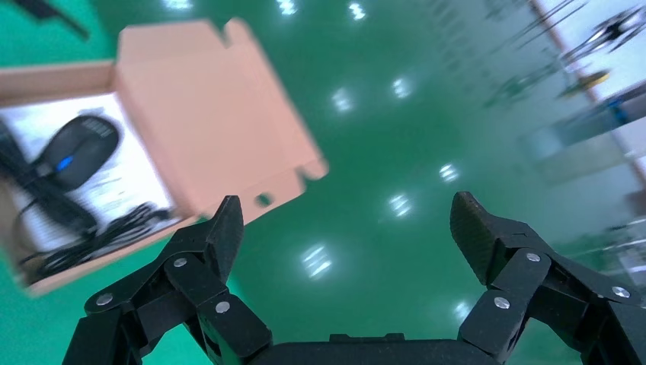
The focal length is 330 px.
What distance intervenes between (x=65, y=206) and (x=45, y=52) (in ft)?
0.71

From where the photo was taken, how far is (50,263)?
13.39 inches

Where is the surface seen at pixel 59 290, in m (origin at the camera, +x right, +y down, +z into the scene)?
(-0.282, 0.111, 0.348)

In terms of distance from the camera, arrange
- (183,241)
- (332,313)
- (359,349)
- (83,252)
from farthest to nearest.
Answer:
(332,313), (83,252), (183,241), (359,349)

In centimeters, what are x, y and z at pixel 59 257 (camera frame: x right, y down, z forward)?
(-27.9, 7.5, 34.6)

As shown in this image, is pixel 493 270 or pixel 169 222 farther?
pixel 169 222

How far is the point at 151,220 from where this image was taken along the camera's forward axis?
16.19 inches

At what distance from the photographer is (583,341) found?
0.09 meters

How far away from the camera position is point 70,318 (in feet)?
1.13

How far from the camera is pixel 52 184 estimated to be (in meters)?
0.36

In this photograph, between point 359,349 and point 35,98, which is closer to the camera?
point 359,349

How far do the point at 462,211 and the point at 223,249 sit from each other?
98 millimetres

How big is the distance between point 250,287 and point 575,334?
0.42m

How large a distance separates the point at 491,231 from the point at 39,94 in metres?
0.50

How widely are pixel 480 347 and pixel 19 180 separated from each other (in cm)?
44.9

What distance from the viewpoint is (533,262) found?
0.313ft

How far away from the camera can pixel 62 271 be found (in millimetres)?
343

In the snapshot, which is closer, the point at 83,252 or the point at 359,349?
the point at 359,349

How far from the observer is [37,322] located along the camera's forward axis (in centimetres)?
33.0

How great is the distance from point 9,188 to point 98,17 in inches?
11.18

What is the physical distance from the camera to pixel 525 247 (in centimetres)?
10.6

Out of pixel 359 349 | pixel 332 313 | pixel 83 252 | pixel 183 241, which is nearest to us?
pixel 359 349

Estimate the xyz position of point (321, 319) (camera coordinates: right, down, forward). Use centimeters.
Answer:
(-0.6, 20.7, 51.2)
